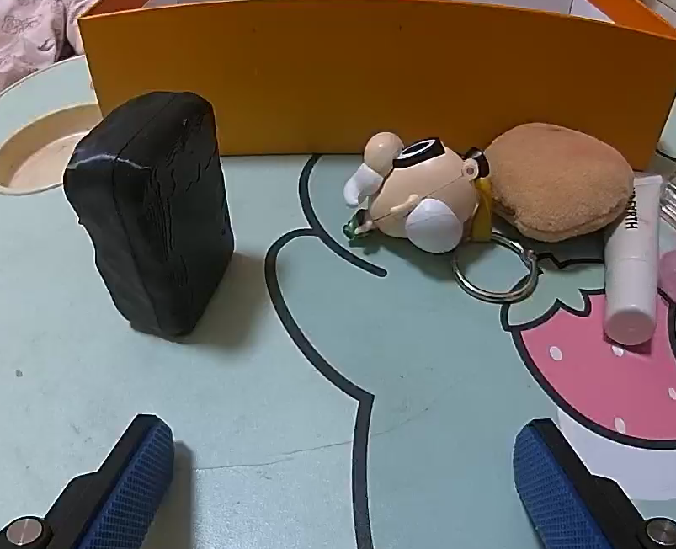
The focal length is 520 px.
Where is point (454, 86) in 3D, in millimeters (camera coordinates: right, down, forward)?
(42, -69, 178)

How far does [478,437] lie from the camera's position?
0.396ft

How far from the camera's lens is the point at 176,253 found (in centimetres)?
12.2

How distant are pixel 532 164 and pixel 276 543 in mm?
132

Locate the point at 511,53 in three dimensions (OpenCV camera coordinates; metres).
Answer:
(0.062, -0.080, 0.167)

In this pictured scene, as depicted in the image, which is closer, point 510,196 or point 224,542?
point 224,542

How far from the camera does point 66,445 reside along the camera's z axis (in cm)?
11.6

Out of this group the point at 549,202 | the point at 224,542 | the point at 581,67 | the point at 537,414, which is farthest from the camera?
the point at 581,67

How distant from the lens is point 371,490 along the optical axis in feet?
0.365

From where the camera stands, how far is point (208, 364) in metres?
0.135

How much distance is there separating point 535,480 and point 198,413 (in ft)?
0.269

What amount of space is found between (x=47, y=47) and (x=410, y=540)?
0.591m

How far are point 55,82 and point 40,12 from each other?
0.368m

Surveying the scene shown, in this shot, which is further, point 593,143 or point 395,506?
point 593,143

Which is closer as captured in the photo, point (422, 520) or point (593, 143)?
point (422, 520)

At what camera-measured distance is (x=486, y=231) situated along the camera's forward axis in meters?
0.164

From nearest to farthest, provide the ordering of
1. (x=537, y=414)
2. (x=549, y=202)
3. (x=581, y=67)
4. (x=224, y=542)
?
(x=224, y=542), (x=537, y=414), (x=549, y=202), (x=581, y=67)

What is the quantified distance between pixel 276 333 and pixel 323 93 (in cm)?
9.0

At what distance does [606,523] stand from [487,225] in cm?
10.8

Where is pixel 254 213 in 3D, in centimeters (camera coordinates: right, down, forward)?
(-2.9, -2.1, 17.7)

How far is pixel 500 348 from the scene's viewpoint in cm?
13.9

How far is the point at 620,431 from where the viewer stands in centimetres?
12.0

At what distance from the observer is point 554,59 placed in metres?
0.168
